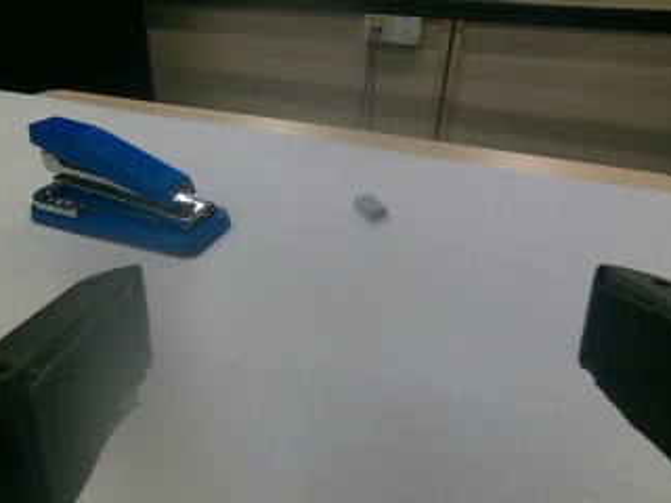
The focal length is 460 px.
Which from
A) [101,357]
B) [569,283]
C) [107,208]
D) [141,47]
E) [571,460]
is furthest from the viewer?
[141,47]

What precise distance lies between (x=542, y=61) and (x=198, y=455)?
1.460 m

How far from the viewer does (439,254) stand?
0.278 m

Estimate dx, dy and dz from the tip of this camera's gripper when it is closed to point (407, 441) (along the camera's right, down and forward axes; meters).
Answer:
(0.022, 0.066, 0.062)

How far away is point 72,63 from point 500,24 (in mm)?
1136

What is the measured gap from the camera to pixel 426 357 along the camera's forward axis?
209 mm

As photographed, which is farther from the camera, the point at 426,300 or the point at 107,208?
the point at 107,208

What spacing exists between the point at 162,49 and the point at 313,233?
5.141 ft

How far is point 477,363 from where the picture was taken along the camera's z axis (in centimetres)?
20.6

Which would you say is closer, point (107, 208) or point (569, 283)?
point (569, 283)

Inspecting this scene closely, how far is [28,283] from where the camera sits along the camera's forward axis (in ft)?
0.800

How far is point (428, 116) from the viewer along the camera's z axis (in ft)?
4.858

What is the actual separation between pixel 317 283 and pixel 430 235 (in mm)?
89

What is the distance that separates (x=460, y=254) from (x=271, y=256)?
0.374 feet

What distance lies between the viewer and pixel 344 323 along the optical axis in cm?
22.6

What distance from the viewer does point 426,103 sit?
146.1cm

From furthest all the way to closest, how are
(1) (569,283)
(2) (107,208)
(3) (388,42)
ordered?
(3) (388,42) → (2) (107,208) → (1) (569,283)

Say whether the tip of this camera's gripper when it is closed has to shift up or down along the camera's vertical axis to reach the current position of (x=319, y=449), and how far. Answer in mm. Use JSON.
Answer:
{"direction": "down", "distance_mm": 68}

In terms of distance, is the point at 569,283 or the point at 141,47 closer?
the point at 569,283

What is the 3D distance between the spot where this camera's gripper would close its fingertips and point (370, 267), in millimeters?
154

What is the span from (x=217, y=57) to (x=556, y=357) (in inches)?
62.31

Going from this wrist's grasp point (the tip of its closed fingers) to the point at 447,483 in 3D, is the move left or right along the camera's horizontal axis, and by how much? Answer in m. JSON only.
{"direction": "right", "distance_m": 0.034}

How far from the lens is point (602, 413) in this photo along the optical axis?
18.6cm

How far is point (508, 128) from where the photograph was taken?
4.713ft

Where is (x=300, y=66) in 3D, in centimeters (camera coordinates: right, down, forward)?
(-11.3, -60.2, 147.2)

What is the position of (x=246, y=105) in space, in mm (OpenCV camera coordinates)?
(-315, -514, 1595)

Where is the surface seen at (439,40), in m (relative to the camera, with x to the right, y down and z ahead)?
(0.308, -0.627, 1.359)
